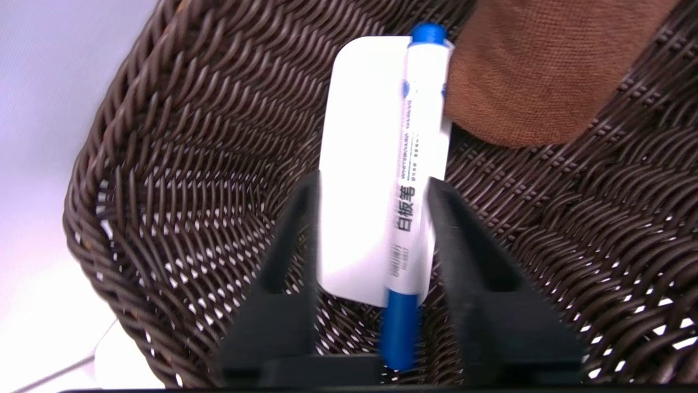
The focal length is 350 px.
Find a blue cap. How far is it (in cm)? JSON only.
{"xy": [401, 314], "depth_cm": 16.6}
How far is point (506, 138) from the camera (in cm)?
13.9
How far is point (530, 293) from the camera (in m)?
0.089
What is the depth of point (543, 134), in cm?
13.4
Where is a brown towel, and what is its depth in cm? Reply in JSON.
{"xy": [546, 52], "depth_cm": 11.1}
